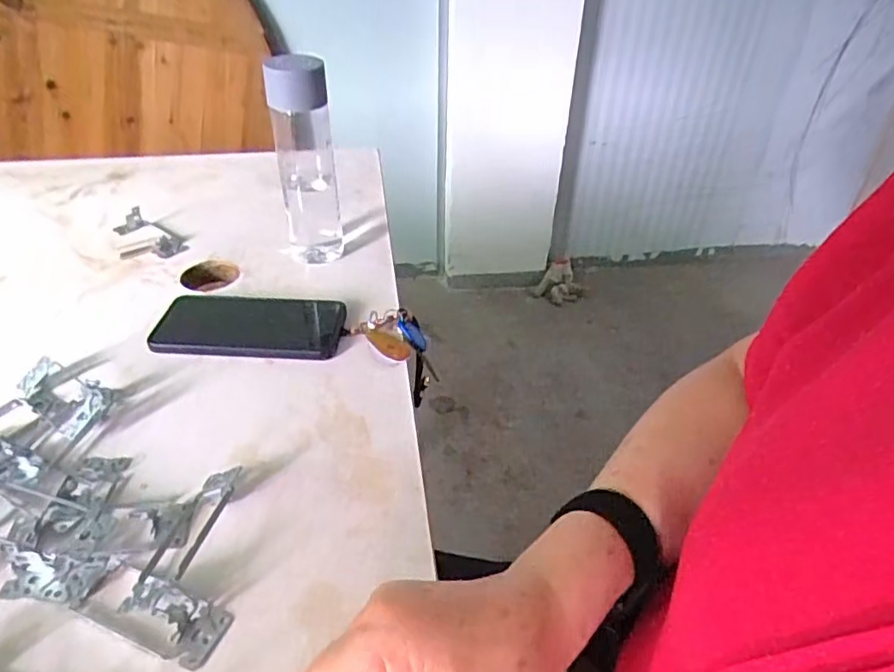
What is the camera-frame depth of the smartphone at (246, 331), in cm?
56.1
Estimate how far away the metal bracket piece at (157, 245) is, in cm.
68.8
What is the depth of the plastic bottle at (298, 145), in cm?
61.3
